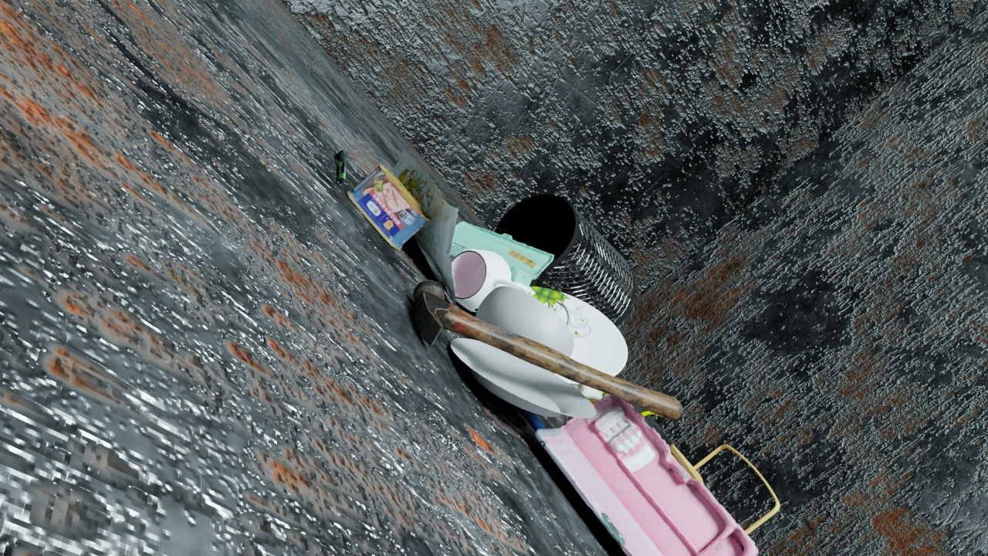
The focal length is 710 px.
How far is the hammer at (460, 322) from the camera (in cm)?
76.5
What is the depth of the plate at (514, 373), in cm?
76.6
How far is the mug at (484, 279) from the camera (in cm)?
100.9
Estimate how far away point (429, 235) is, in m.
0.988
